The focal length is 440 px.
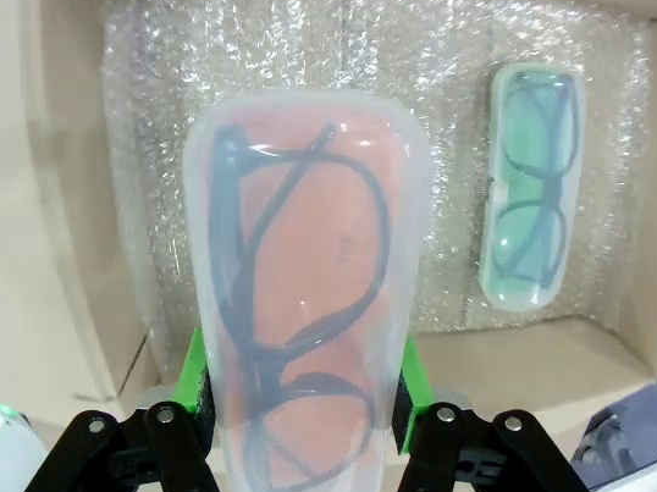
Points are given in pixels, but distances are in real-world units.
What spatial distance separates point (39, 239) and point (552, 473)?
0.668 ft

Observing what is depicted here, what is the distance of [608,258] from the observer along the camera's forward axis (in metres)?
0.29

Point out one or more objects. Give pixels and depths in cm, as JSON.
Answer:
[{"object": "mint-green case", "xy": [533, 205], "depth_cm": 25.6}, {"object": "pale pink case", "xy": [305, 286], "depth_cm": 10.9}]

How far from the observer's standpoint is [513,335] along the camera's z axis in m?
0.31

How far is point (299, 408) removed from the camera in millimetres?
122

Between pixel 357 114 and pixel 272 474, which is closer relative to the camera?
pixel 357 114

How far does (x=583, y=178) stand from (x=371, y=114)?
0.816 feet

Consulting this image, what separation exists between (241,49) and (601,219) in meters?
0.28

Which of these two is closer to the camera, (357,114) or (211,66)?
(357,114)

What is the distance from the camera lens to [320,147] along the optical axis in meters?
0.10

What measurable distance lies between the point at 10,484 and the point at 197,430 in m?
0.65

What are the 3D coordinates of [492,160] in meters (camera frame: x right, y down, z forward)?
(0.101, -0.052, 0.255)

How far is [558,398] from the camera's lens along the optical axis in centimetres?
25.2

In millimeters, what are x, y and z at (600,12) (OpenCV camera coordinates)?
(184, -156, 227)

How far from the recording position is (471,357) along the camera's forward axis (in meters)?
0.29

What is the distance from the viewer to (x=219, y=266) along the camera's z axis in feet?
0.35

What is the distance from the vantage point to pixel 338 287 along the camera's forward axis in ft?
0.36

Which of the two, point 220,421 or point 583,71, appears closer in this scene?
point 220,421
